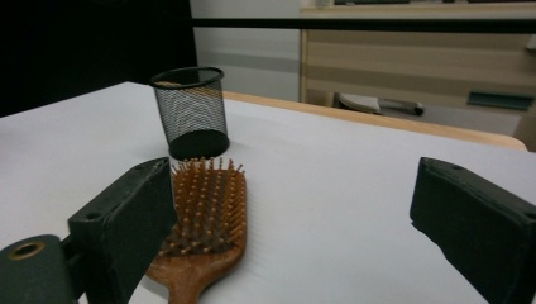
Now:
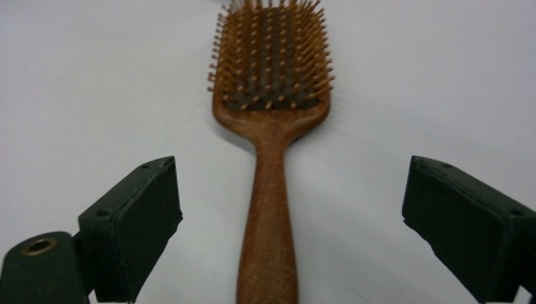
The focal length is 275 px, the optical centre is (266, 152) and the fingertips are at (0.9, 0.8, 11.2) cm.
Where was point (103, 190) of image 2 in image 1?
out of view
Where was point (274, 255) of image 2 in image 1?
out of view
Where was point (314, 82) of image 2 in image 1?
[228, 229]
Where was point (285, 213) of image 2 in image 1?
out of view
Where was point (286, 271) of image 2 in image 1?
out of view
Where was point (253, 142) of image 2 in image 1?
[168, 287]
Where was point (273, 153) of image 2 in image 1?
[184, 298]
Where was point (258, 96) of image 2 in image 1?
[175, 243]
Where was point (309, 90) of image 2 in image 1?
[224, 236]
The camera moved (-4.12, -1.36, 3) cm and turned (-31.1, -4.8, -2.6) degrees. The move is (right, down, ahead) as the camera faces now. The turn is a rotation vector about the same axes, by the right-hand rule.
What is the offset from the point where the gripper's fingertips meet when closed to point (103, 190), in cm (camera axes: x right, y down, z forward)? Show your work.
In image 1: out of view, so can't triangulate
Estimated depth ≈ 17.5 cm
Right of the camera = (x - centre x) · depth / focal length = (103 - 266) · 17.5 / 275 = -10.4 cm
Down from the camera = (y - centre y) · depth / focal length = (190 - 152) · 17.5 / 275 = 2.4 cm
From the fingertips = (right, down, depth) - fingertips = (-10.4, 2.4, 17.5) - (0.9, 0.8, 11.2) = (-11.3, 1.6, 6.3) cm
Between the fingers? no
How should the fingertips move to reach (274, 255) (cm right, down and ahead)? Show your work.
In image 1: out of view, so can't triangulate
Estimated depth ≈ 13.2 cm
Right of the camera = (x - centre x) · depth / focal length = (274 - 266) · 13.2 / 275 = 0.4 cm
Down from the camera = (y - centre y) · depth / focal length = (255 - 152) · 13.2 / 275 = 4.9 cm
From the fingertips = (right, down, depth) - fingertips = (0.4, 4.9, 13.2) - (0.9, 0.8, 11.2) = (-0.5, 4.1, 2.0) cm
Between the fingers? no
